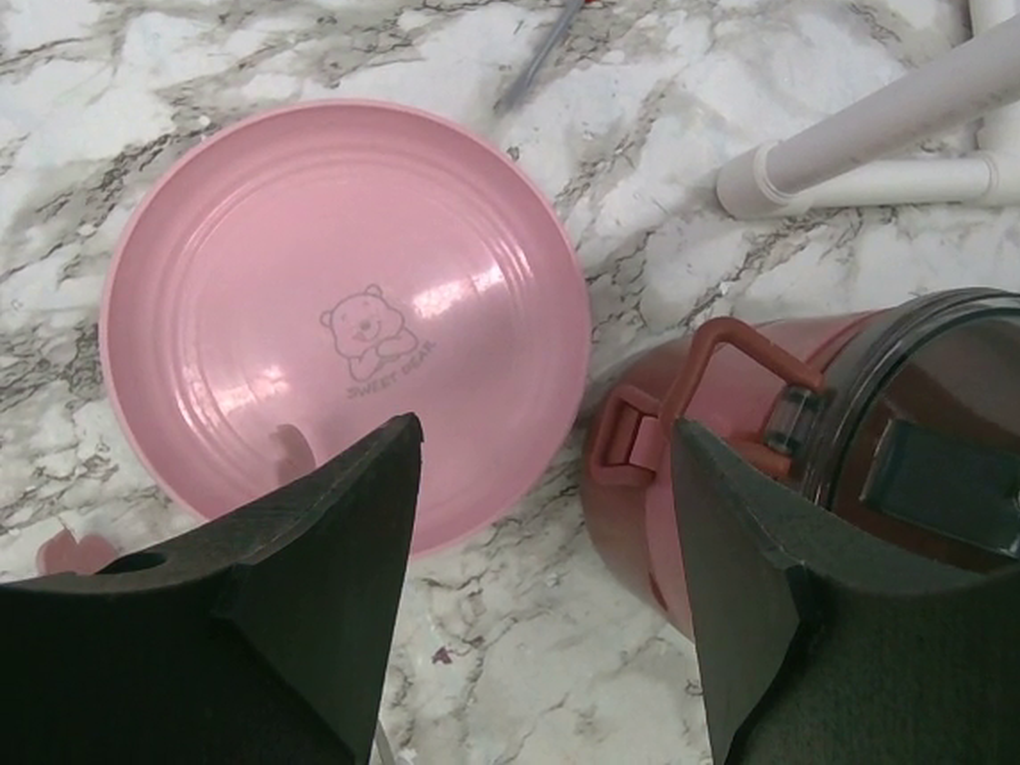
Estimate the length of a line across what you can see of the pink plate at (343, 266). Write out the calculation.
True size ≈ 19.8 cm
Opposite edges: (109, 279), (585, 359)
Size in the image = √((585 − 109)² + (359 − 279)²) = 483 px
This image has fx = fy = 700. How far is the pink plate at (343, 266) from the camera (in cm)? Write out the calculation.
Depth = focal length × true size / size in the image = 700 × 19.8 / 483 = 28.7 cm
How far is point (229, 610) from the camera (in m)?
0.066
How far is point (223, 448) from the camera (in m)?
0.295
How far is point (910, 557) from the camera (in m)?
0.077
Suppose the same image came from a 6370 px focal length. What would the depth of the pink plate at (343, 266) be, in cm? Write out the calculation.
Depth = focal length × true size / size in the image = 6370 × 19.8 / 483 = 261.1 cm
